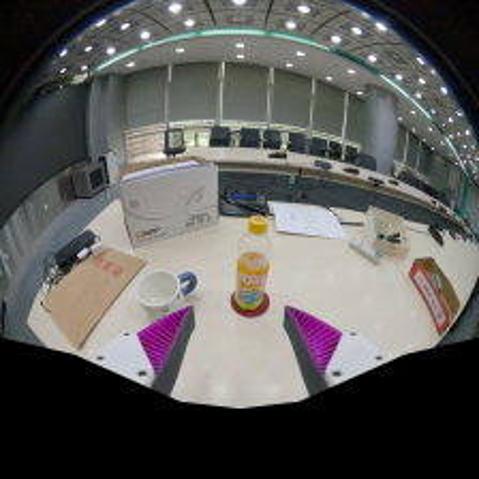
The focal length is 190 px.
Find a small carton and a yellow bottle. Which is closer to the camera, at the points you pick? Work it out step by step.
Small carton: pixel (377, 221), depth ≈ 62.7 cm
Yellow bottle: pixel (255, 249), depth ≈ 29.2 cm
Compare the depths: 29.2 < 62.7
Closer to the camera: yellow bottle
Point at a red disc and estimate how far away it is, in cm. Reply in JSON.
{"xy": [266, 304], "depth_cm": 40.7}
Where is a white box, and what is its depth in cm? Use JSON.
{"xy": [161, 199], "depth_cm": 50.9}
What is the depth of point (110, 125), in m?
2.920
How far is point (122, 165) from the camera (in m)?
3.941
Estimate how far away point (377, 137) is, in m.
2.957
